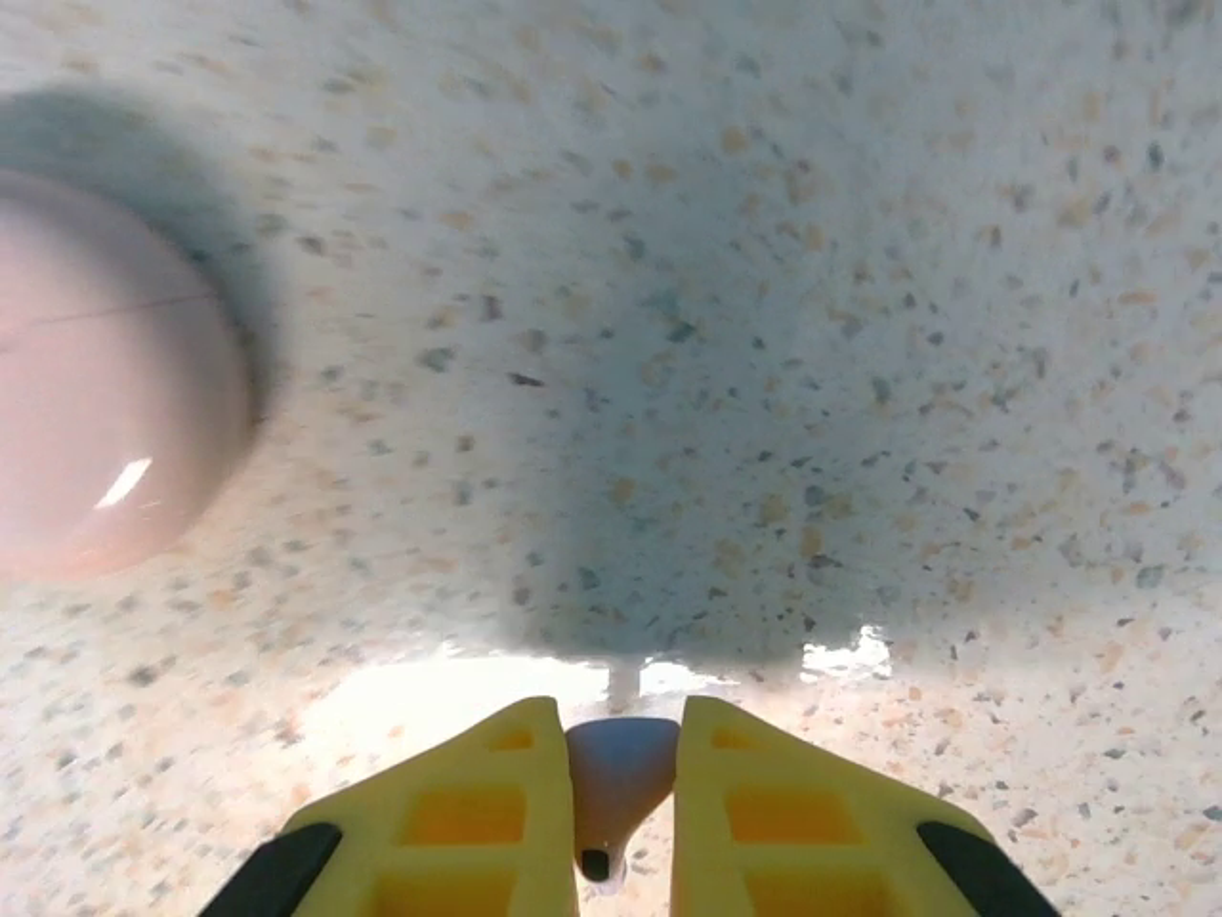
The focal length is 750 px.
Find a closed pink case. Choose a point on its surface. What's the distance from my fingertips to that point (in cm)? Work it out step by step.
Where the fingertips would meet: at (624, 744), depth ≈ 9.3 cm
Closed pink case: at (96, 423), depth ≈ 8.3 cm
Ahead = object depth - fingertip depth = 8.3 - 9.3 = -1.0 cm
Right of the fingertips ≈ -5.9 cm
Down from the fingertips ≈ -3.9 cm
Straight-line distance = √(ahead² + right² + down²) = √((-1.0)² + (-5.9)² + (-3.9)²) = 7.1 cm
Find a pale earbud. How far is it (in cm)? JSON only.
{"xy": [615, 793], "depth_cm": 8.9}
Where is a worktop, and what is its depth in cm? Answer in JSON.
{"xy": [802, 344], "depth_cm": 9.3}
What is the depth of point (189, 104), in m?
0.09
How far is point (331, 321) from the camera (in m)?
0.10
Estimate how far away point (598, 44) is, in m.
0.09
